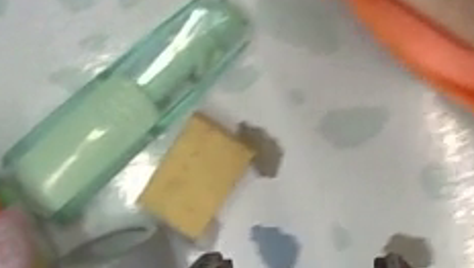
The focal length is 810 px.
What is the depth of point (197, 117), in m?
0.238
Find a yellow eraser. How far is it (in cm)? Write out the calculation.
Position in the image: (199, 172)
Edges: (166, 222), (226, 132)
Size in the image = √((226 − 166)² + (222 − 132)²) = 108 px
Actual size ≈ 3.2 cm
Depth = focal length × actual size / size in the image = 810 × 3.2 / 108 = 24.0 cm
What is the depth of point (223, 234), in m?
0.254
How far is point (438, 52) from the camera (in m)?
0.214
